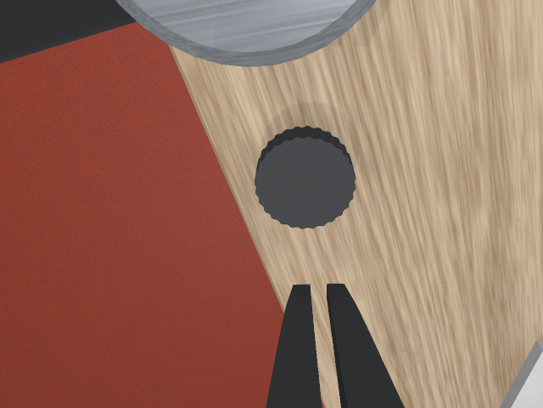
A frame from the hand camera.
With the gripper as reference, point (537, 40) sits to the right.
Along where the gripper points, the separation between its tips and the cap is 3.0 in.
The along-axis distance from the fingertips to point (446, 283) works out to 3.7 in.
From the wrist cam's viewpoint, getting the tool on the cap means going up.
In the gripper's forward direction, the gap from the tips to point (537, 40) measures 3.4 in.
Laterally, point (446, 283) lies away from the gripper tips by 3.5 in right.
